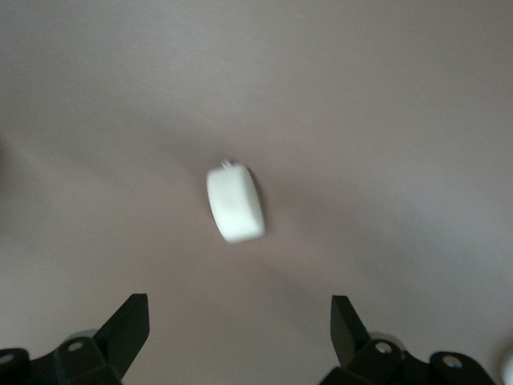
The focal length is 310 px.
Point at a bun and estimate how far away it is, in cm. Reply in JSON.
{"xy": [236, 202], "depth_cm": 25.4}
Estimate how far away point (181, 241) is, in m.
0.303
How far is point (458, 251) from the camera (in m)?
0.285
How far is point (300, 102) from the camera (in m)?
0.268
